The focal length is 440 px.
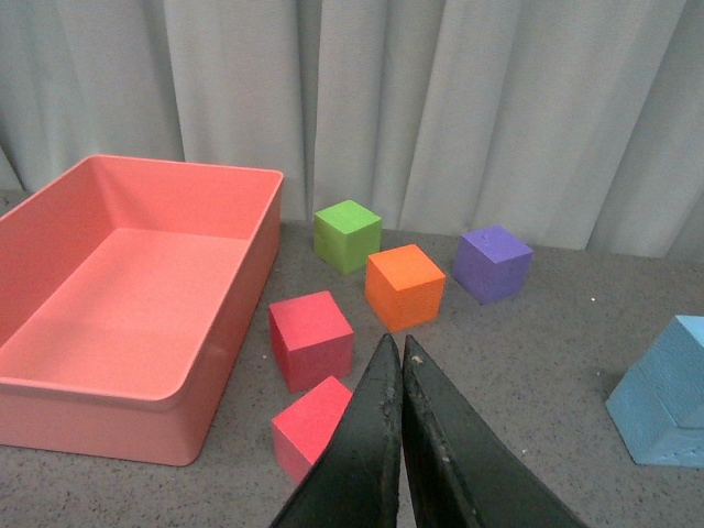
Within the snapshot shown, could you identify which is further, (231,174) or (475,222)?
(475,222)

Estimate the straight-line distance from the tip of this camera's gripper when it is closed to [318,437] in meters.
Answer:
0.214

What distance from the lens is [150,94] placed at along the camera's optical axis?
0.563m

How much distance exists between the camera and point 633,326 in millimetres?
494

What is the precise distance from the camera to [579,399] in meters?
0.405

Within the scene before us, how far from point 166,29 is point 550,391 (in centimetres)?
57.5

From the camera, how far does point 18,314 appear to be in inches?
16.98

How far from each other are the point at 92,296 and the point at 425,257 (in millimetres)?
366

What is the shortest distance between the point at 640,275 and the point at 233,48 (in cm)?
59.1

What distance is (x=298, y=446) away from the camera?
28.7 cm

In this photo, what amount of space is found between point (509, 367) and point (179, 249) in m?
0.415

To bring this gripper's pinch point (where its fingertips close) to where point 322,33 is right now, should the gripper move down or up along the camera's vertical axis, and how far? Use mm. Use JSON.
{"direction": "up", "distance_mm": 282}

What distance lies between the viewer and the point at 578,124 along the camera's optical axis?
50.8cm

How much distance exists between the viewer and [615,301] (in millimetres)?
529

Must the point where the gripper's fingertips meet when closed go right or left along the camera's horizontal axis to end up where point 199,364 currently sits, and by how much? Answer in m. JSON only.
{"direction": "left", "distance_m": 0.114}

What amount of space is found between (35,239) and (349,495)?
1.682 ft

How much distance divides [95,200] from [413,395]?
1.890 feet

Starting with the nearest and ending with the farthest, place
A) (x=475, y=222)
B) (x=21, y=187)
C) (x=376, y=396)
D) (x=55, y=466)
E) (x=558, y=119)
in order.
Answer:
(x=376, y=396) < (x=55, y=466) < (x=558, y=119) < (x=475, y=222) < (x=21, y=187)

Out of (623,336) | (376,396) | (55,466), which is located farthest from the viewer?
(623,336)

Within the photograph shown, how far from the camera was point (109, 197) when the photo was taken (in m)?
0.560

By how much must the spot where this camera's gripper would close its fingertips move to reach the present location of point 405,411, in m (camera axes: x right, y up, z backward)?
(0.002, -0.006, 0.017)

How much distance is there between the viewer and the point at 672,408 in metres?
0.322

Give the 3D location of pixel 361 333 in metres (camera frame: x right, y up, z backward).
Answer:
(0.010, -0.066, -0.460)

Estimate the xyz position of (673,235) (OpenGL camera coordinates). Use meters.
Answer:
(0.434, 0.046, -0.585)

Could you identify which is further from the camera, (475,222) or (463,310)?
(475,222)

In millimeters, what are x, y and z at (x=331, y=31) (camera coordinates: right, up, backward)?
(-22, 262, -479)

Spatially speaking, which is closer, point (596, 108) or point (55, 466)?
point (55, 466)
